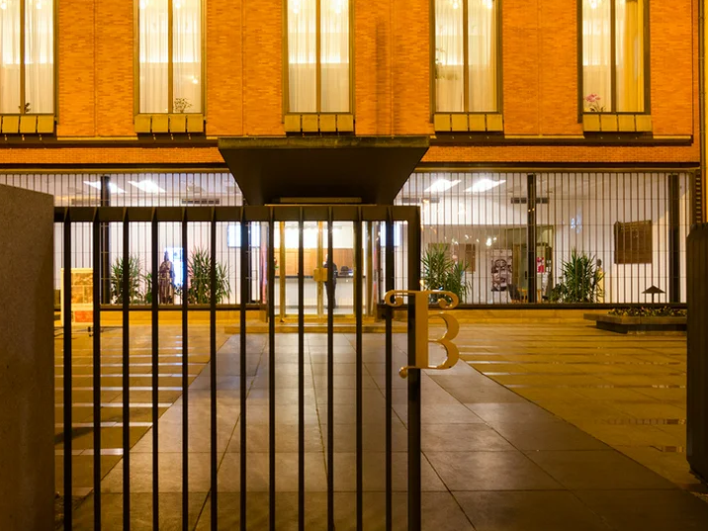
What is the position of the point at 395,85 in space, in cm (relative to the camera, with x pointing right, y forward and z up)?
(126, 2749, 544)

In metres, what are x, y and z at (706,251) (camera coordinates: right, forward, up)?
(2.51, 6.20, 0.10)

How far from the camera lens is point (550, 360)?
15.9 metres

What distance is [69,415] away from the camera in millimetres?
5040

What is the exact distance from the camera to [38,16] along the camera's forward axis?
93.9 feet

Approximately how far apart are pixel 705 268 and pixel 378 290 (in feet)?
70.0

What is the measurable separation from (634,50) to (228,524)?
25.2 m

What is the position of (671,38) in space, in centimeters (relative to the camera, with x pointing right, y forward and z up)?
(977, 2705, 702)

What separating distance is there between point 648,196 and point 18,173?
19.5 metres

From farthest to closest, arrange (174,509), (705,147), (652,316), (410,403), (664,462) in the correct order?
(705,147) → (652,316) → (664,462) → (174,509) → (410,403)

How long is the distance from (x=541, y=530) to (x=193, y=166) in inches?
946

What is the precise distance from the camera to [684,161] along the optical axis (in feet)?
89.2

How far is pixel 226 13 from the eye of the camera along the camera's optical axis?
91.5 ft

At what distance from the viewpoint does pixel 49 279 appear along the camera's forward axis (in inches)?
198

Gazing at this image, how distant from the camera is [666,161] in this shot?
27.3 m

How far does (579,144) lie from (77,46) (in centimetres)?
1544

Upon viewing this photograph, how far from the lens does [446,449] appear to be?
8054mm

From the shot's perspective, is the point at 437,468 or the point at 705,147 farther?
the point at 705,147

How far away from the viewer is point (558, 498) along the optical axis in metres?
6.19

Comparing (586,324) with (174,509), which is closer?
(174,509)

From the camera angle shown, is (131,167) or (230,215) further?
(131,167)

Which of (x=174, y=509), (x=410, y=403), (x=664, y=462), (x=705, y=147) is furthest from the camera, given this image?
(x=705, y=147)

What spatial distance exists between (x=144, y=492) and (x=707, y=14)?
25283 millimetres
